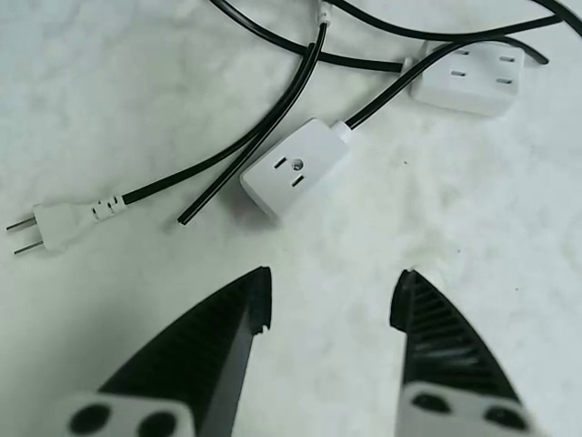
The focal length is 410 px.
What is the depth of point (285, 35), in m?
0.221
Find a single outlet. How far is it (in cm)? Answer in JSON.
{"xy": [296, 166], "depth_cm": 18.7}
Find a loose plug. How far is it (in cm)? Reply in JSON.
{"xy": [55, 227], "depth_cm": 19.3}
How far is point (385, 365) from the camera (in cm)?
19.1
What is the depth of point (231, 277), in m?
0.197
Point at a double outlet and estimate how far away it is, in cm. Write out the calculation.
Location: (473, 75)
Endpoints: (429, 67), (518, 84)
Span in pixels = sqrt((518 - 429)**2 + (84 - 67)**2) = 91 px
Physical span ~ 4.2 cm
Depth = focal length * physical span / span in pixels = 410 * 4.2 / 91 = 18.9 cm
